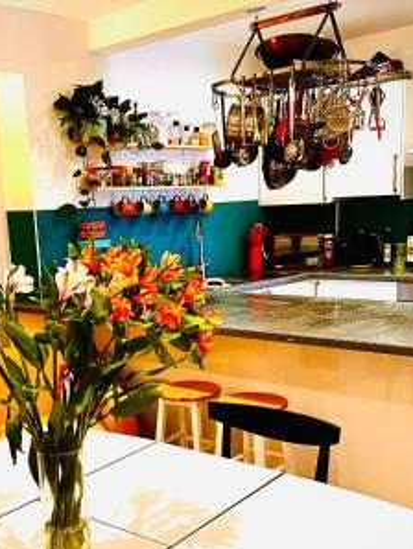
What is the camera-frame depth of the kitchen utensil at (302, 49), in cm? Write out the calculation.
Edges: (257, 55), (335, 42)
Physical span parallel to the image plane ~ 30.7 cm
Span in pixels = sqrt((335 - 257)**2 + (55 - 42)**2) = 79 px
Focal length ~ 660 px
Depth = focal length * physical span / span in pixels = 660 * 30.7 / 79 = 256.5 cm
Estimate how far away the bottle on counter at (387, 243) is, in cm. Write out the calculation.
Edges: (386, 225), (387, 266)
Physical span parallel to the image plane ~ 32.2 cm
Span in pixels = sqrt((387 - 386)**2 + (266 - 225)**2) = 41 px
Depth = focal length * physical span / span in pixels = 660 * 32.2 / 41 = 518.3 cm
